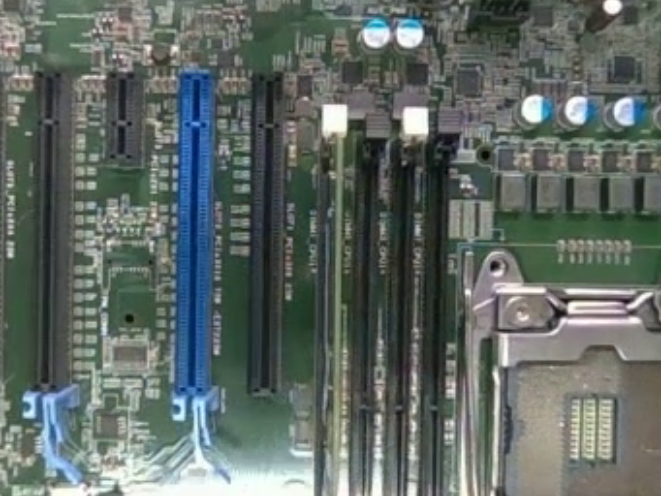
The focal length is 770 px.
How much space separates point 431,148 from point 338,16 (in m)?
0.05

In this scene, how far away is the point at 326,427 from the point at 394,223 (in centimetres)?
6.2

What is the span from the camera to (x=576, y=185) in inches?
8.71

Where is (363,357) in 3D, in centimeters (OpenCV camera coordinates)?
(1.0, 3.2, 22.3)

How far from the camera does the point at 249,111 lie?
8.71 inches

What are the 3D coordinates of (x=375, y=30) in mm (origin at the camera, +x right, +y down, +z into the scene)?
(12, -61, 215)

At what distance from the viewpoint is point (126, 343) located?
22.1 cm

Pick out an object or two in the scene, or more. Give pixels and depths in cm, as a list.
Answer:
- socket (596, 433): 22.6 cm

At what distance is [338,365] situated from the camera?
222mm

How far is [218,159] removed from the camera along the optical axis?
0.22 meters

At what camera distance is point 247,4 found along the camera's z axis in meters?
0.22

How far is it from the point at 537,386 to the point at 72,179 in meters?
0.15

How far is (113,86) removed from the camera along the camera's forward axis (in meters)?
0.21

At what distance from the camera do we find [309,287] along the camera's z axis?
0.22m

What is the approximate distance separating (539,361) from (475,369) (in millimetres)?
18
